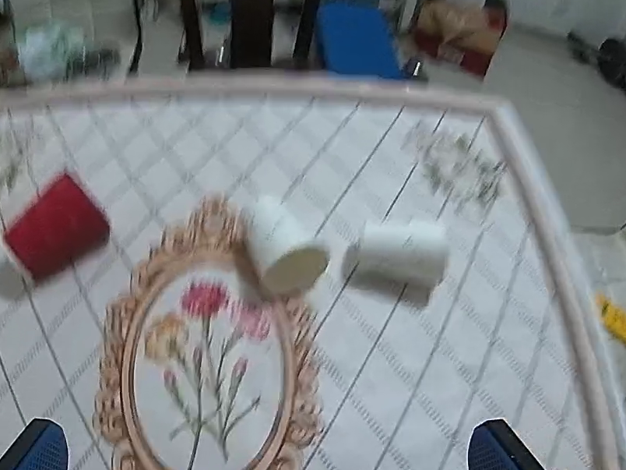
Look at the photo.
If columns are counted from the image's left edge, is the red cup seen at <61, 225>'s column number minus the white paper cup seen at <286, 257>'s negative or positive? Negative.
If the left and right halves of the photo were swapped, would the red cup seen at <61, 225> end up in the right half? Yes.
